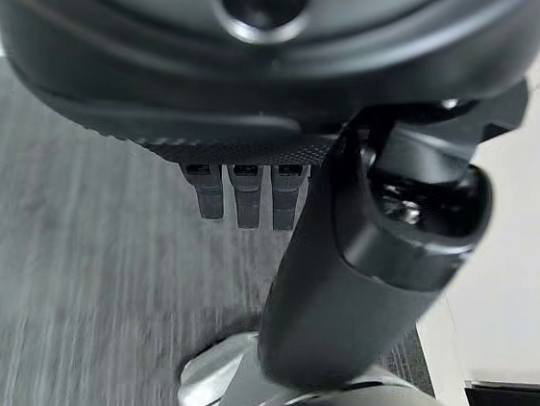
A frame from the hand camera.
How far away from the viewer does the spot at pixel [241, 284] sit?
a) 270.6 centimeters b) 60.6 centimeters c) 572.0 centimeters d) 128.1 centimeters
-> b) 60.6 centimeters
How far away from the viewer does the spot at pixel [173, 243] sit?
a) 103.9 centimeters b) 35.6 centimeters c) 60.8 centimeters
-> c) 60.8 centimeters
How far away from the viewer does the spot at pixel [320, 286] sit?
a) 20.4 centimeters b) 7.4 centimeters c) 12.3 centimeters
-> b) 7.4 centimeters
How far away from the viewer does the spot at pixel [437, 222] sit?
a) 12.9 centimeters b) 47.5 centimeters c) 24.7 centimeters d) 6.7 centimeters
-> d) 6.7 centimeters
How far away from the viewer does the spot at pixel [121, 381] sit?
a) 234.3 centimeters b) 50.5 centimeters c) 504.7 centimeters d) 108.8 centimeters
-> b) 50.5 centimeters
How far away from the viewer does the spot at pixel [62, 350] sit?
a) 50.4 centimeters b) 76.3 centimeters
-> a) 50.4 centimeters
